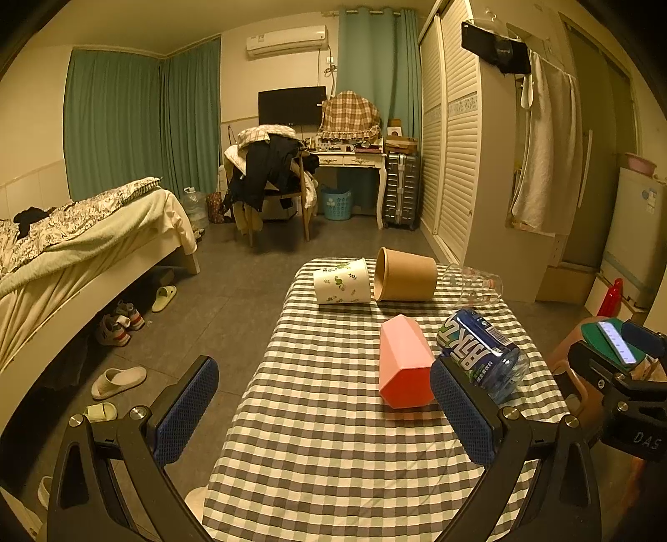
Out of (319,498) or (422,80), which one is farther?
(422,80)

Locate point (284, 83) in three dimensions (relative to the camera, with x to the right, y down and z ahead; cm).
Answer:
(-42.7, -217.5, 210.5)

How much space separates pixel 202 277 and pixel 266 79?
2.282 metres

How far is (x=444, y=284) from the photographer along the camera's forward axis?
455 millimetres

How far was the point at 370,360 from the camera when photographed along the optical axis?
0.301m

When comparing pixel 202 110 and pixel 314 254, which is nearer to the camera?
pixel 314 254

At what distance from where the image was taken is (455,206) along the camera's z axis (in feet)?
4.747

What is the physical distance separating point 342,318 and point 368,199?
236.9 centimetres

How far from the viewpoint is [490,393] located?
0.685ft

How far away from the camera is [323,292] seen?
14.92 inches

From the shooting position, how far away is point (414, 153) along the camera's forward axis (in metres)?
2.017

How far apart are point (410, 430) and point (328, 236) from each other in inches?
80.30

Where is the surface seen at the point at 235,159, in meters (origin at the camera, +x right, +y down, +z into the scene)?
(-0.599, -0.857, 1.524)

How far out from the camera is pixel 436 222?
6.077 ft

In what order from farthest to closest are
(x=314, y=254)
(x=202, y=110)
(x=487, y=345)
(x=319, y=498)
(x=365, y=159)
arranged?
1. (x=202, y=110)
2. (x=365, y=159)
3. (x=314, y=254)
4. (x=487, y=345)
5. (x=319, y=498)

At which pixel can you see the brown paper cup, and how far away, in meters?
(404, 274), 0.367 meters

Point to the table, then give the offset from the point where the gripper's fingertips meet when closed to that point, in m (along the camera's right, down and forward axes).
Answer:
(334,451), offset (0.010, 0.115, 0.068)

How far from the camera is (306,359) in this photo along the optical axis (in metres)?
0.303

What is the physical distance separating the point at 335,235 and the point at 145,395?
72.22 inches
